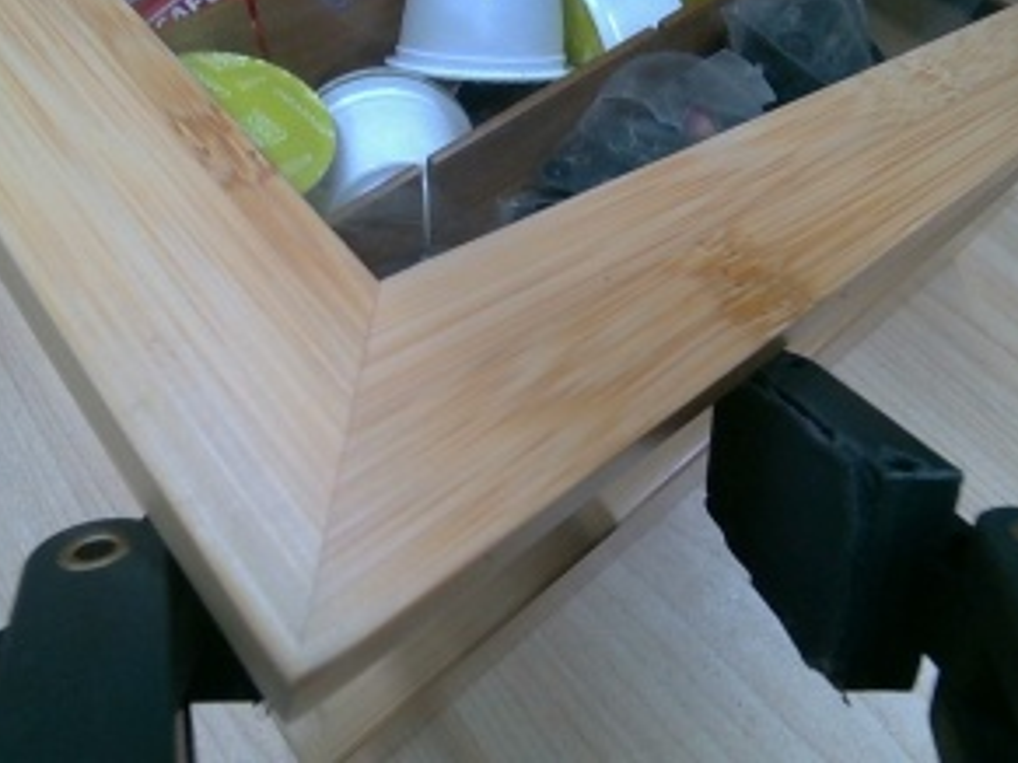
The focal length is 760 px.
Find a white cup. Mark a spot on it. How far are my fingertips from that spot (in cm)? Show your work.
Where the fingertips would meet: pixel (520, 387), depth ~ 11.2 cm
White cup: pixel (481, 22), depth ~ 19.0 cm
Forward = object depth - fingertip depth = 19.0 - 11.2 = 7.8 cm
Right of the fingertips ~ -0.4 cm
Down from the fingertips ~ -8.7 cm
Distance = sqrt(forward**2 + right**2 + down**2) = sqrt(7.8**2 + (-0.4)**2 + (-8.7)**2) = 11.7 cm
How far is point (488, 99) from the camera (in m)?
0.193
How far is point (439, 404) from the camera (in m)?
0.069
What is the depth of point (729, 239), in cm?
8.7
